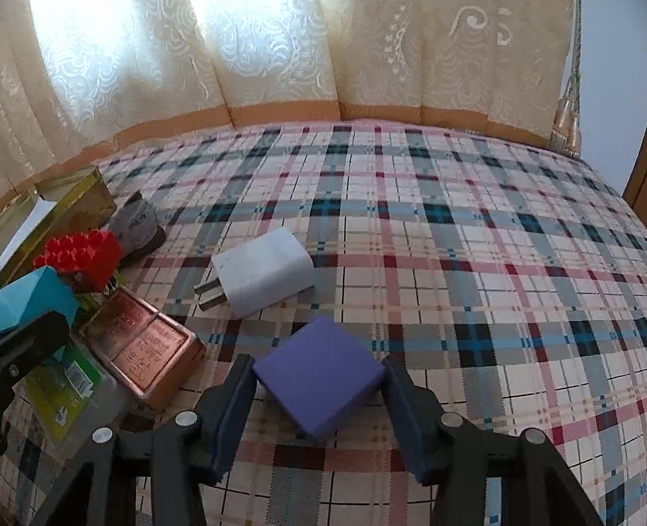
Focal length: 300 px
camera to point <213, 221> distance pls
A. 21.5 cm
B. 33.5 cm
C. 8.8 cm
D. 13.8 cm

A. 21.5 cm

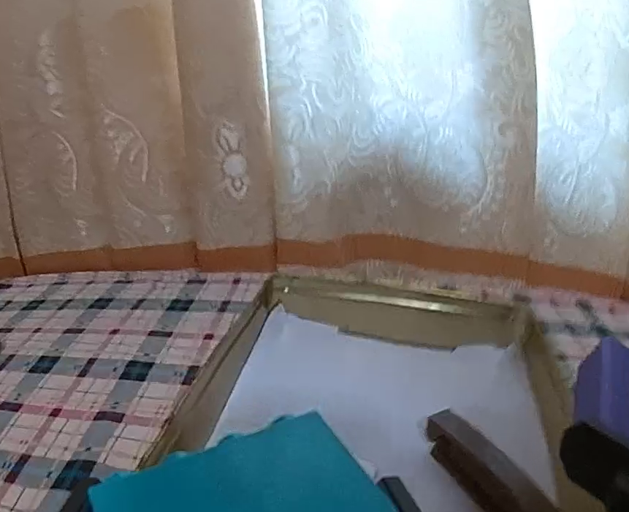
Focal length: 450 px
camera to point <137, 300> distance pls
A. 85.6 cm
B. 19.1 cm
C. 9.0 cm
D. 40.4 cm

D. 40.4 cm

